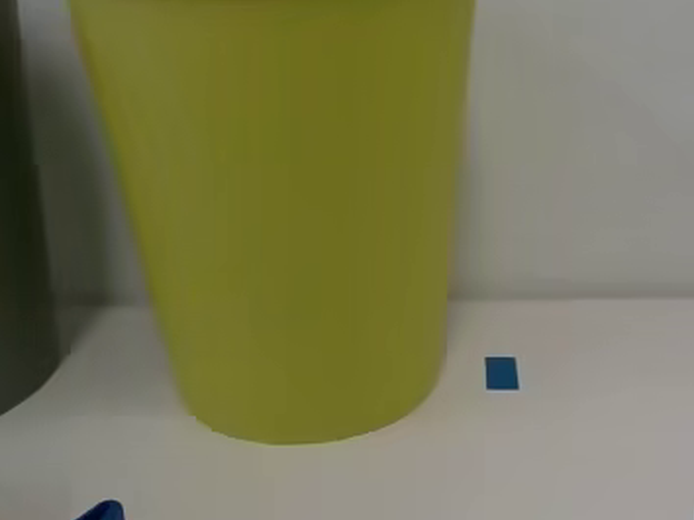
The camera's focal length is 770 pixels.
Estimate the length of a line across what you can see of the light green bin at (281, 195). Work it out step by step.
True size ≈ 16.7 cm
Opposite edges: (125, 210), (458, 195)
Size in the image = sqrt((458 - 125)^2 + (210 - 195)^2) = 333 px
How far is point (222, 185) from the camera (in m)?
0.332
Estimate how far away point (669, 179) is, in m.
0.519
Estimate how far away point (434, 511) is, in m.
0.354
